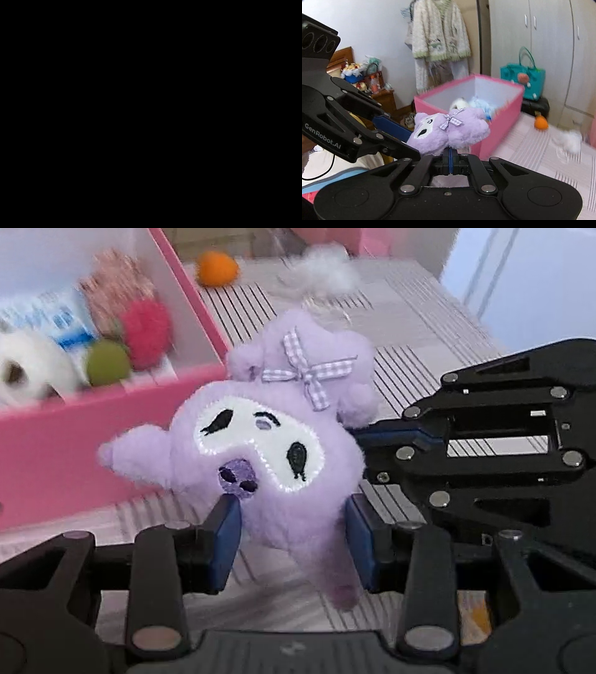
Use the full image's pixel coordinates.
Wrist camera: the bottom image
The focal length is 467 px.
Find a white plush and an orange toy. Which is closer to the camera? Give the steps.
White plush: pixel (20, 373), depth ≈ 29.2 cm
Orange toy: pixel (217, 269), depth ≈ 49.9 cm
Comparison: 29.2 < 49.9
Answer: white plush
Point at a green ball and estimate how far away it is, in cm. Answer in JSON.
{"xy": [107, 364], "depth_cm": 35.4}
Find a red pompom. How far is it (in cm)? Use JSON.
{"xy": [144, 327], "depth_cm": 37.4}
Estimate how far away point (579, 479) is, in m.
0.125
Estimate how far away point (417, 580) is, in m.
0.081
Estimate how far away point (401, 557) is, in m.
0.108
